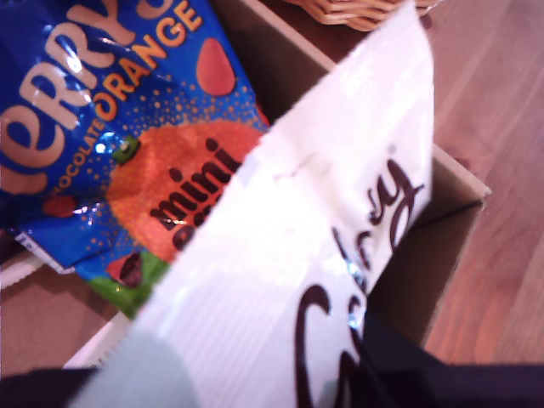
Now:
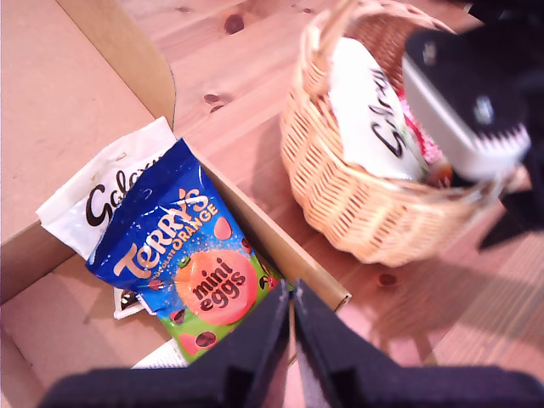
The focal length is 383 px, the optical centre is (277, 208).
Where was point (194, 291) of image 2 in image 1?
[153, 213]
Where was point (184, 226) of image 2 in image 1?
[116, 59]
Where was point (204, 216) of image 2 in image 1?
[168, 33]
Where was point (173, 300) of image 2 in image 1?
[110, 236]
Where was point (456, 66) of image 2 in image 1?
out of view
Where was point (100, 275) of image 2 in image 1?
out of view
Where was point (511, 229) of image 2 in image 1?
out of view
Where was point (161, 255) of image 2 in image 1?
[69, 133]
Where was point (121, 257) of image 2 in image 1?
out of view
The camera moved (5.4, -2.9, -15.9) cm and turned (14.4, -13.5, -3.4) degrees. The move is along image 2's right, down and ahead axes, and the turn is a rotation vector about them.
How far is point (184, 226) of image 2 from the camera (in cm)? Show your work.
Same point in image 1: (116, 59)
Lens distortion: small
Without the rotation = (116, 59) rotated by (-14.4, 13.5, 3.4) degrees = (226, 162)
Disparity in y = 162 - 226 = -64 px
Pixels from centre = 162 - 208 = -46 px
Depth = (focal length * move down - pixels from centre * move ahead) / disparity = (383 * (-2.9) - (-46) * (-15.9)) / (-64) = (-1110.7 - 731.4) / (-64) = -1842.1 / (-64) = 28.8 cm
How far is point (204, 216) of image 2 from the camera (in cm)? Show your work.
Same point in image 1: (168, 33)
Lens distortion: small
Without the rotation = (168, 33) rotated by (-14.4, 13.5, 3.4) degrees = (273, 141)
Disparity in y = 141 - 216 = -75 px
Pixels from centre = 141 - 208 = -67 px
Depth = (focal length * move down - pixels from centre * move ahead) / disparity = (383 * (-2.9) - (-67) * (-15.9)) / (-75) = (-1110.7 - 1065.3) / (-75) = -2176 / (-75) = 29.0 cm
